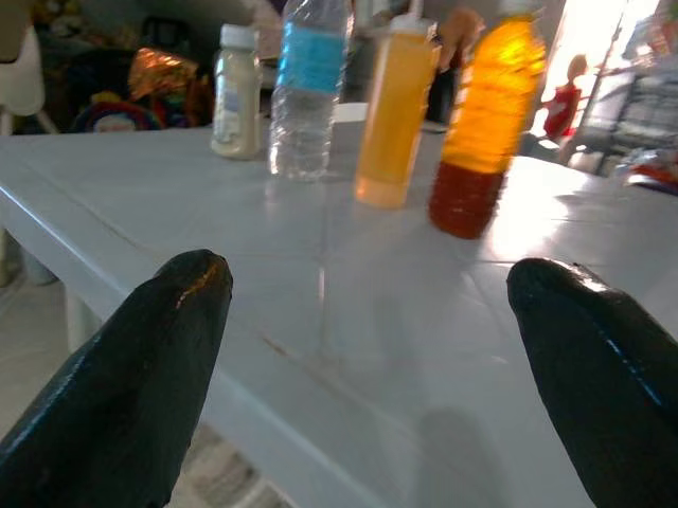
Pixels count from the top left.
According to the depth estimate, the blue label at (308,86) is 39.8 centimeters from the camera.
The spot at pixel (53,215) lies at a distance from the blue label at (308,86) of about 23.5 centimeters.
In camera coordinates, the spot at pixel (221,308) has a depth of 9.6 centimeters.
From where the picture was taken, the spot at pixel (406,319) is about 24.9 centimeters away.
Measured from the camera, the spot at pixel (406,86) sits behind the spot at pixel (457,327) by 11.6 centimeters.
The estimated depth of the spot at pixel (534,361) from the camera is 9.2 centimeters.
